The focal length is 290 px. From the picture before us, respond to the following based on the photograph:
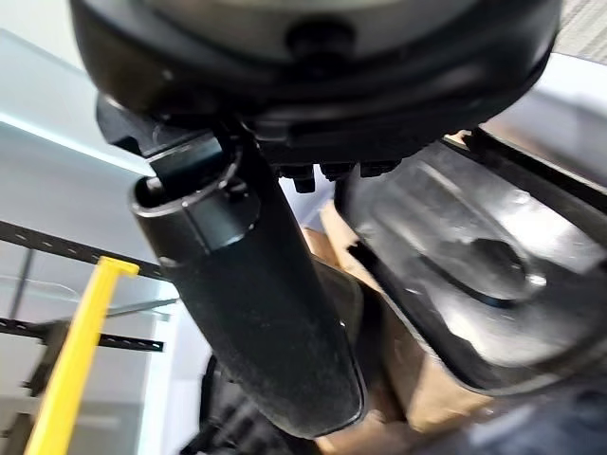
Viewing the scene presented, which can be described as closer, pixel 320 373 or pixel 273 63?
pixel 273 63

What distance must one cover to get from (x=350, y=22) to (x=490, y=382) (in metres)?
0.210

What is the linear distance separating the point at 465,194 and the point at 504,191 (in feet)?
0.074

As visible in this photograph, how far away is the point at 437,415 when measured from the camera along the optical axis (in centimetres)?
19.7

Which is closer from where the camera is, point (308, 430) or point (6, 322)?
point (308, 430)

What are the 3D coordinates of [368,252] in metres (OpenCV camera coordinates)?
(0.062, 0.016, 0.262)

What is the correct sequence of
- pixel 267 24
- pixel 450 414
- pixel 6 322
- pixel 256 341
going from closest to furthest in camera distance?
pixel 267 24 < pixel 256 341 < pixel 450 414 < pixel 6 322

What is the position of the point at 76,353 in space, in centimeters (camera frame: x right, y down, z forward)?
(-50.2, 26.4, 63.4)

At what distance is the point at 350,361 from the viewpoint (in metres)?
0.076

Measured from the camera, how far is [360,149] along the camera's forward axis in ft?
0.214

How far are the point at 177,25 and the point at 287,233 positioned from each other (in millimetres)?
39

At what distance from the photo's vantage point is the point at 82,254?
81.3 centimetres

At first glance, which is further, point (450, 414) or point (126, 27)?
point (450, 414)

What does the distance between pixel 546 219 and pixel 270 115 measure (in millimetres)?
194

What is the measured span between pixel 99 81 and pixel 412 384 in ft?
0.810

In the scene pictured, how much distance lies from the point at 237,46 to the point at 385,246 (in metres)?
0.225

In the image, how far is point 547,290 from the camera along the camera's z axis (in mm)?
164

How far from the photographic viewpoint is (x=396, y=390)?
0.224 meters

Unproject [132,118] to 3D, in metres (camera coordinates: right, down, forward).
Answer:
(-0.031, -0.022, 0.053)

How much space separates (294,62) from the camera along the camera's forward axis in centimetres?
4.3

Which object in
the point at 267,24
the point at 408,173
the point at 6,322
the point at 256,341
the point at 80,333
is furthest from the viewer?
the point at 6,322

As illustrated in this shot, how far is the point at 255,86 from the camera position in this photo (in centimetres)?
4.5

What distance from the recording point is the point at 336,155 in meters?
0.068
